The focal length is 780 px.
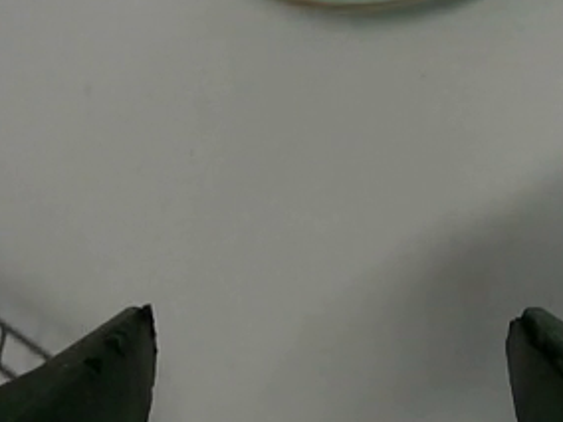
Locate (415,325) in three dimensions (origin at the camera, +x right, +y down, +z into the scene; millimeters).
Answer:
(47, 40, 269)

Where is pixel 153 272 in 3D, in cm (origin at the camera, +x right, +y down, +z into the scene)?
(-5.3, 2.6, 33.2)

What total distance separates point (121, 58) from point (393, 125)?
5.11 inches

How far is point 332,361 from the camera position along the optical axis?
0.288 meters

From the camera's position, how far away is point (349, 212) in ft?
0.920

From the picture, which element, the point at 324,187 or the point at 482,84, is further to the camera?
the point at 324,187

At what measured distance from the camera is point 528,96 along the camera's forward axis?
0.798 feet

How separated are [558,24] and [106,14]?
0.192 meters

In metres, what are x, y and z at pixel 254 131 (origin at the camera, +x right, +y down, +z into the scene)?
(-0.010, -0.030, 0.300)

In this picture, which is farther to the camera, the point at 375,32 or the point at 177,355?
the point at 177,355

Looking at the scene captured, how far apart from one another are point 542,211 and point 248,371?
0.433 ft

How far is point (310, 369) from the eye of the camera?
0.963ft

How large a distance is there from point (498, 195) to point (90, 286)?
0.189 m

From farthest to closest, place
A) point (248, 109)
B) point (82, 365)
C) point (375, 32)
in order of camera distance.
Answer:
1. point (248, 109)
2. point (375, 32)
3. point (82, 365)

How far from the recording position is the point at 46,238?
366mm

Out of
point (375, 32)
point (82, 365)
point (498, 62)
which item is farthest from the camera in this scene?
point (375, 32)

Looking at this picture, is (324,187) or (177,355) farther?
(177,355)

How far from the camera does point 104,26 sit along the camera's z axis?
0.339 meters

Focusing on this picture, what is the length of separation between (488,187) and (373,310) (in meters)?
0.061

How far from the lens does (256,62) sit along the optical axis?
0.298 m

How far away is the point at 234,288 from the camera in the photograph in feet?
1.017

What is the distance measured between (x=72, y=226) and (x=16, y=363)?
7.7 cm

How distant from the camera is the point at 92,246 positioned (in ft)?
1.151
